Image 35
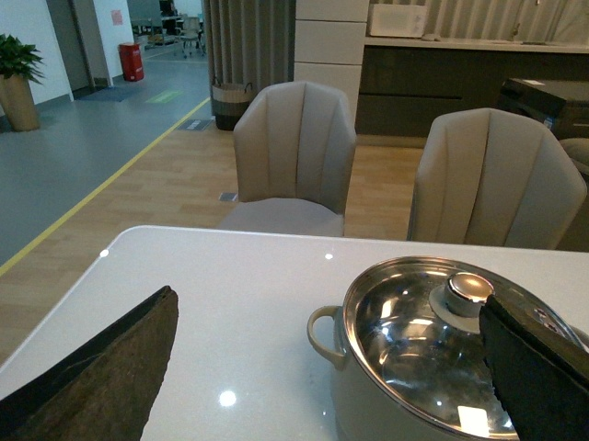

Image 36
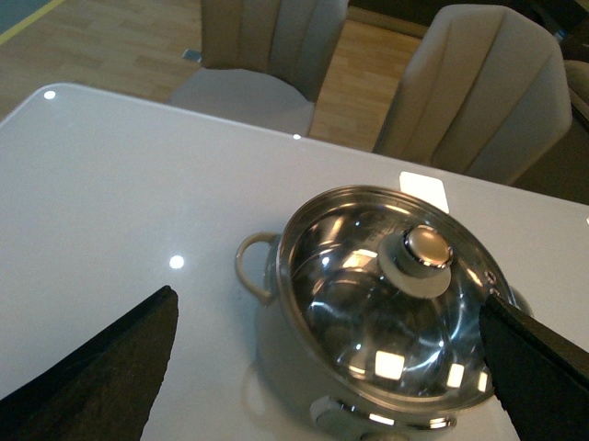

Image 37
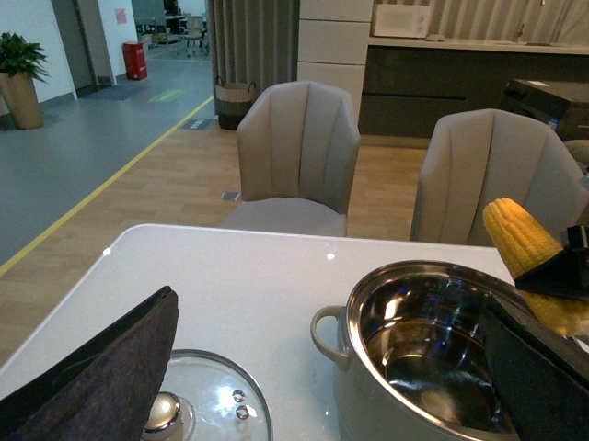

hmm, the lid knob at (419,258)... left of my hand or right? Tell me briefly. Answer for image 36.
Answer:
Confirmed: right.
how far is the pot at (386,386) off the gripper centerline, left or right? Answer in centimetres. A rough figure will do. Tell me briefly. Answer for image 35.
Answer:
7 centimetres to the right.
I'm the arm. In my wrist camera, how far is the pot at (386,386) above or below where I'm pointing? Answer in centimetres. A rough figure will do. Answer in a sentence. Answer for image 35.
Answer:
Offset is 22 centimetres down.
